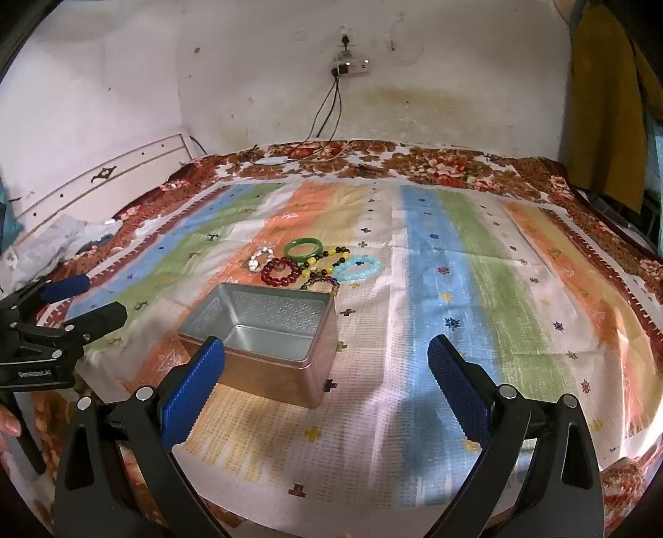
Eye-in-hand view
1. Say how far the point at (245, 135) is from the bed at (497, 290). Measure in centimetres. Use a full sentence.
The segment joining the point at (245, 135) and the bed at (497, 290) has a length of 132.0cm.
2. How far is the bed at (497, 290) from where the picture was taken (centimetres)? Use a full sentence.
The image puts the bed at (497, 290) at a depth of 34.7cm.
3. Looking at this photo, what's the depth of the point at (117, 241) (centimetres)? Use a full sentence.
From the lens, the point at (117, 241) is about 57.2cm away.
